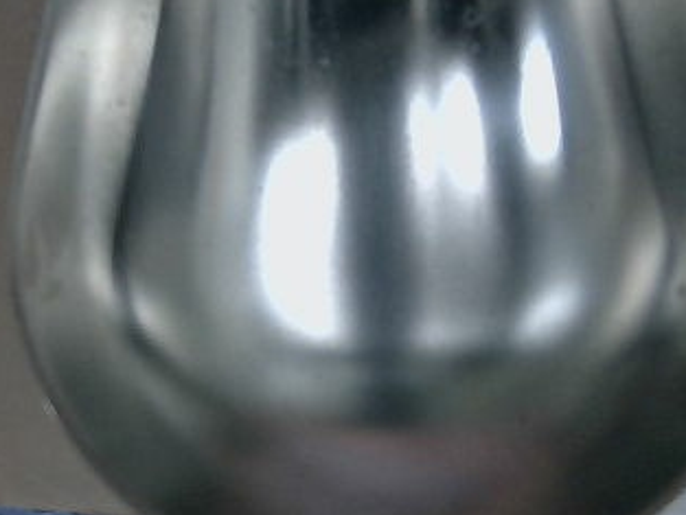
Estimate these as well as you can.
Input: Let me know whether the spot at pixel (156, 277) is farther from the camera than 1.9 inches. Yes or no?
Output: Yes
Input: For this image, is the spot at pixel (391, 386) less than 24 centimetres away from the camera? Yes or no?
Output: Yes
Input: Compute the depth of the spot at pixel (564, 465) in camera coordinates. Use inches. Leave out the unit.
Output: 4.1
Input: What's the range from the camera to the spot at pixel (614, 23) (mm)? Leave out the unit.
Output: 106
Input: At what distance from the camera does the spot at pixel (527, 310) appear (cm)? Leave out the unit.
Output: 10.1
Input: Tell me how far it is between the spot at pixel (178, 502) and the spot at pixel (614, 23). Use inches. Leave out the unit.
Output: 2.7
